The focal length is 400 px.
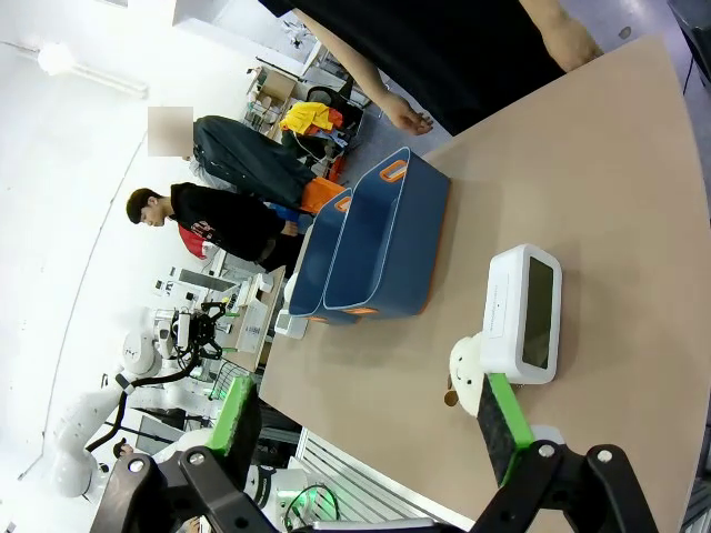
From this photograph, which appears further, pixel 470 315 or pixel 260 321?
pixel 260 321

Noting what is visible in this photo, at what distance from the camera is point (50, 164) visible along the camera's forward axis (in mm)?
3972

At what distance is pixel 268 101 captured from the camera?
13.734ft

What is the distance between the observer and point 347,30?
2.226ft

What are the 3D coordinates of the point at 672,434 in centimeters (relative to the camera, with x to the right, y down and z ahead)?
(25.7, 13.0, 23.5)

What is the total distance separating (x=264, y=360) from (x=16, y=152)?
4631 mm

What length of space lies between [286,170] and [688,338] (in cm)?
212.0

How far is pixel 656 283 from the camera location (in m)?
0.298

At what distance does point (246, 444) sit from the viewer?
11.5 cm

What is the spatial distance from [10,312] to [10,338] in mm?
319

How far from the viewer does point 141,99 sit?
4612mm

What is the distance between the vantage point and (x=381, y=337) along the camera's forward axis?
0.706 meters

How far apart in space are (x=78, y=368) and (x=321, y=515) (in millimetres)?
4731

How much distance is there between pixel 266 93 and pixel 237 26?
0.936m

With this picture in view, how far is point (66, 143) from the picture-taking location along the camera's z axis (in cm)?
407.9

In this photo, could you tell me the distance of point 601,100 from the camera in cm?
41.0

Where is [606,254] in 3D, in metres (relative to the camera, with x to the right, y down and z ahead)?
(0.257, -0.020, 0.360)

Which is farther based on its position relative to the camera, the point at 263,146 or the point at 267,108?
the point at 267,108

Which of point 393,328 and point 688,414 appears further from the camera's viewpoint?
point 393,328

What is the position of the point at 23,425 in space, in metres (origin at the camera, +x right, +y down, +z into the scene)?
(-4.212, 1.921, 3.583)

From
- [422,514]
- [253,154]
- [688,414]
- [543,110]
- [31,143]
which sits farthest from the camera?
[31,143]

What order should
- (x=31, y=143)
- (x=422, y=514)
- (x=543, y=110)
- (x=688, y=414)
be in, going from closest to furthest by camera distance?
(x=688, y=414) → (x=543, y=110) → (x=422, y=514) → (x=31, y=143)

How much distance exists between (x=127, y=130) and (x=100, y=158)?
1.714 ft
